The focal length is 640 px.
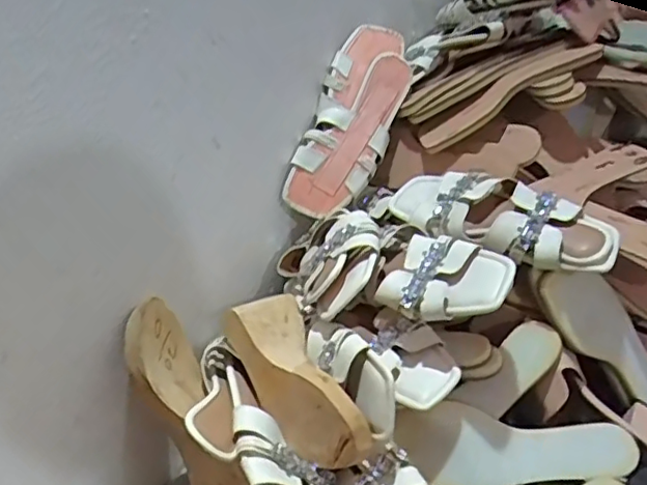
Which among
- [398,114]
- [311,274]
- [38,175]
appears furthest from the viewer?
[398,114]

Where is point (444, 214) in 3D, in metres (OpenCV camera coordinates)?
(0.125, -0.029, 0.662)

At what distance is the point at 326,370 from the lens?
59.4 cm

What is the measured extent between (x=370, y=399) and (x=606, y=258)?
26.4 cm

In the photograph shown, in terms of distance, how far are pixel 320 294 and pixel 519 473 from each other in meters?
0.257

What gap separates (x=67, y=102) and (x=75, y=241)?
111 mm

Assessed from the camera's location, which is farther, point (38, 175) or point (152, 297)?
point (152, 297)

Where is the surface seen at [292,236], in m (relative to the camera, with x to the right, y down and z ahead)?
(-0.038, -0.007, 0.788)

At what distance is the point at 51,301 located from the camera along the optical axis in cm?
51.7

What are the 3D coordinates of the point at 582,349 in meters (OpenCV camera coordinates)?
(0.267, 0.111, 0.662)

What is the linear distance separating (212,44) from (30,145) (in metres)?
0.205

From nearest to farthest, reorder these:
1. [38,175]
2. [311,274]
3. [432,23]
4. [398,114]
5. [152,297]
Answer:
[38,175]
[152,297]
[311,274]
[398,114]
[432,23]

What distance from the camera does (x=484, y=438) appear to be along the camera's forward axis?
0.628m

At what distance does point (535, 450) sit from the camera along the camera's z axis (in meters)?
0.622

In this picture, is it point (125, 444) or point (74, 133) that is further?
point (125, 444)

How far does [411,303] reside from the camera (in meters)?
0.602

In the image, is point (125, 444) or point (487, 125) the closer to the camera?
point (125, 444)

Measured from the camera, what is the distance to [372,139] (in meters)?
0.755

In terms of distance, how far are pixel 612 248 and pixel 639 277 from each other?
84 millimetres

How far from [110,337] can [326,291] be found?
0.208m

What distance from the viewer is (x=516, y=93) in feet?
2.289

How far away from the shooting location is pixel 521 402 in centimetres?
66.0

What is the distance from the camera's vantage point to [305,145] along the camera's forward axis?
2.477 ft
